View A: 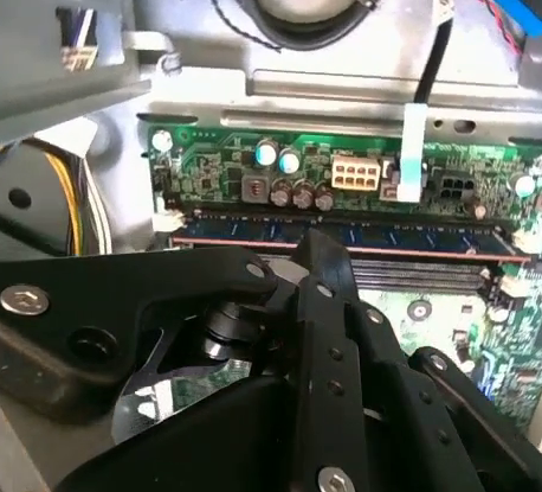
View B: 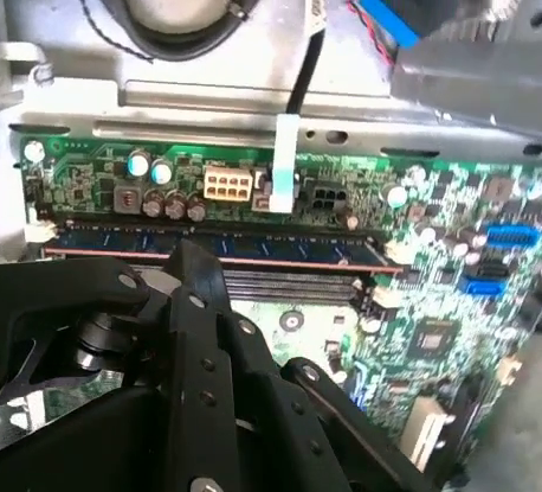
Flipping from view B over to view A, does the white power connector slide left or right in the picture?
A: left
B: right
B

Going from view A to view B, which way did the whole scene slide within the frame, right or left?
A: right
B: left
B

